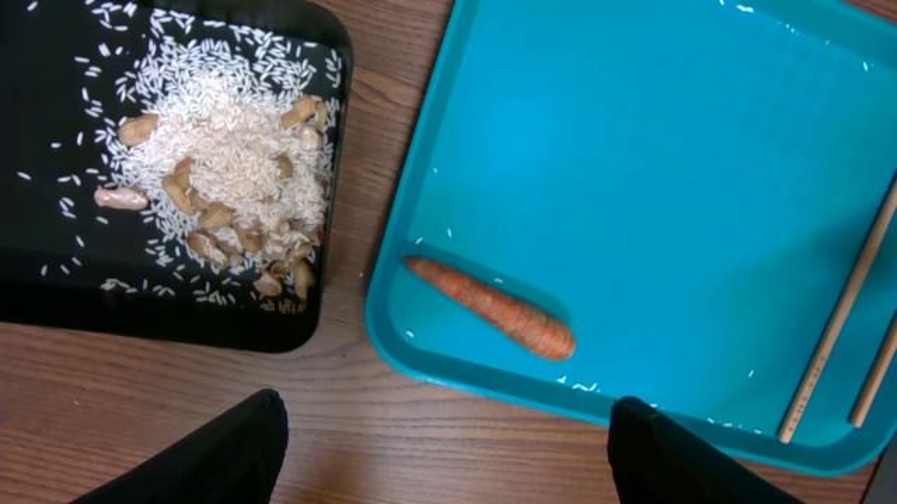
one word, left or right: which side of the carrot is the black tray located at (58,300) on in the picture? left
Is the teal tray located at (652,165) right or left of the gripper's fingertips from this viewpoint? right
Tell me whether the teal tray located at (652,165) needs to go down or up in the image to reach the black tray located at (58,300). down
Does 7 cm of forward motion overshoot the carrot, in terms of where the gripper's fingertips end up? no
On screen, must the carrot move down or up to reach the teal tray located at (652,165)? up
